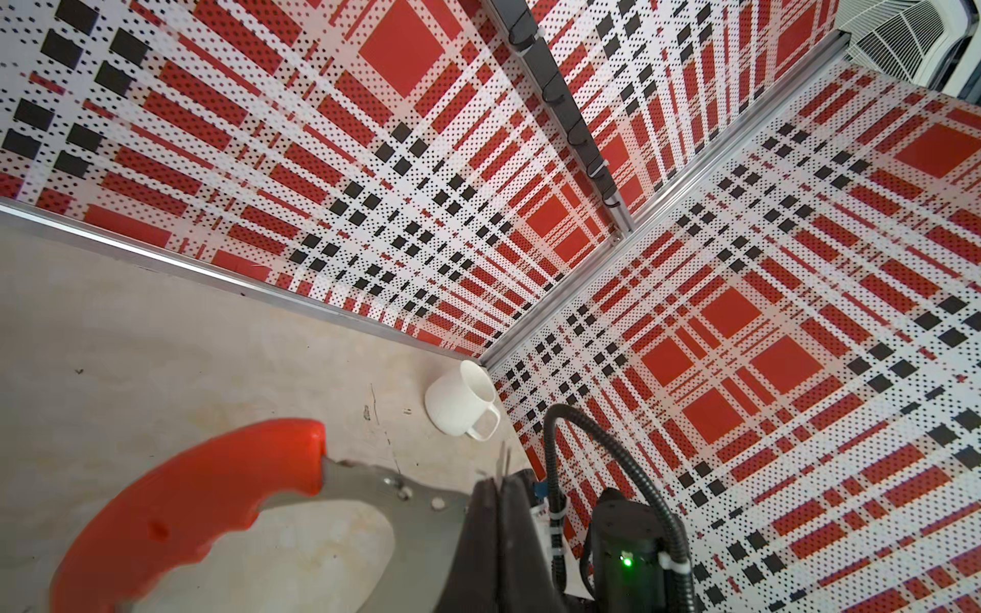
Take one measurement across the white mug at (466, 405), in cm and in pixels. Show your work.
True span ≈ 11.2 cm
Edge pixels: (437, 427), (494, 386)
Apparent span = √((494 − 437)² + (427 − 386)²) = 70 px
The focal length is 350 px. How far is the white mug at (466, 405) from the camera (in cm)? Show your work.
Depth = focal length × true span ÷ apparent span = 350 × 11.2 ÷ 70 = 56.0 cm
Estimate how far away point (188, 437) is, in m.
0.298
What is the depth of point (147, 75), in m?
0.321
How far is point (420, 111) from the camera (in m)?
0.439
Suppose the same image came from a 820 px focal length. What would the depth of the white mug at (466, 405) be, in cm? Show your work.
Depth = focal length × true span ÷ apparent span = 820 × 11.2 ÷ 70 = 131.2 cm
